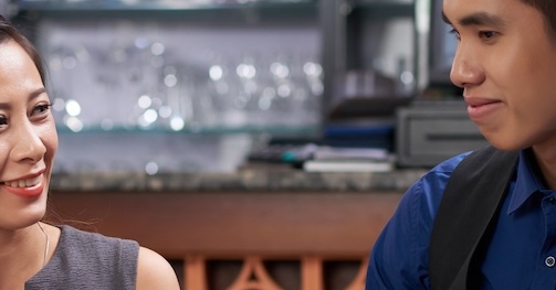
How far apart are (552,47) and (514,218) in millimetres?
231

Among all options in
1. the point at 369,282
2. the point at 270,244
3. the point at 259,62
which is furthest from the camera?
the point at 259,62

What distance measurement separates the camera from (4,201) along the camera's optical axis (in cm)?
167

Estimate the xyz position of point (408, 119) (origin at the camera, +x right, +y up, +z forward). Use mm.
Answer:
(310, 60, 3321)

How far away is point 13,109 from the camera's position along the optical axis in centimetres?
170

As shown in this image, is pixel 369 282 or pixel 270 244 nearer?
pixel 369 282

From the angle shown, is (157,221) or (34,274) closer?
(34,274)

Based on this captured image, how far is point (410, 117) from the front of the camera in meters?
3.32

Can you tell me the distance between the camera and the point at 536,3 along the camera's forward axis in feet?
4.74

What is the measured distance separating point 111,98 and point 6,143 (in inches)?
155

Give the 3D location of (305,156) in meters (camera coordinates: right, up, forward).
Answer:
(0.07, -0.03, 3.32)

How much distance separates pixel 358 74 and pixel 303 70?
1.19m

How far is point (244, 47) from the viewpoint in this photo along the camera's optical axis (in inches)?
219

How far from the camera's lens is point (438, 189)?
1685 mm

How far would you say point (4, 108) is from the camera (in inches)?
66.8

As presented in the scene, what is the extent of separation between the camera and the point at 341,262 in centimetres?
313

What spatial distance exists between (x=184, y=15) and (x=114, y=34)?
0.32 m

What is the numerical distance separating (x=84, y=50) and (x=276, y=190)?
2.52m

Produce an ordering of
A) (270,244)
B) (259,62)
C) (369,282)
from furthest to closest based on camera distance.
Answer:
(259,62) > (270,244) > (369,282)

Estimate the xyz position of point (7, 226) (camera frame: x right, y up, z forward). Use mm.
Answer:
(-336, -101, 1681)

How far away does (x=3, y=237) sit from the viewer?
5.80 ft

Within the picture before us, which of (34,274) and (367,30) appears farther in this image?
(367,30)

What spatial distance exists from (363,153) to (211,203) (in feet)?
1.30
